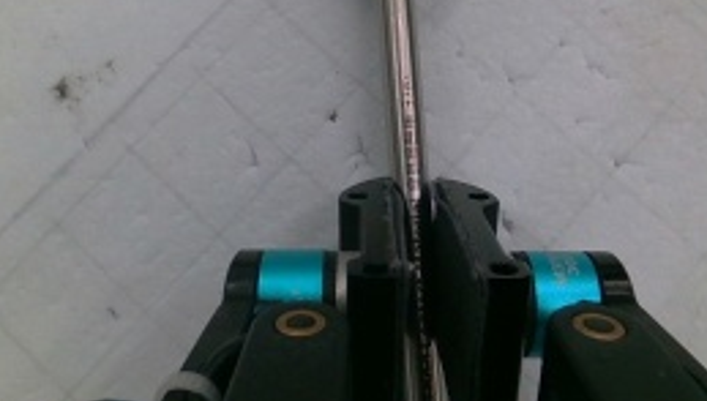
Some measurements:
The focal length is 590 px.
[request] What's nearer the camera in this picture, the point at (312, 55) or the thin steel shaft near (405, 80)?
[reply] the thin steel shaft near (405, 80)
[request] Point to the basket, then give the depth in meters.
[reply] I'd need a view that shows the basket, and this one doesn't.
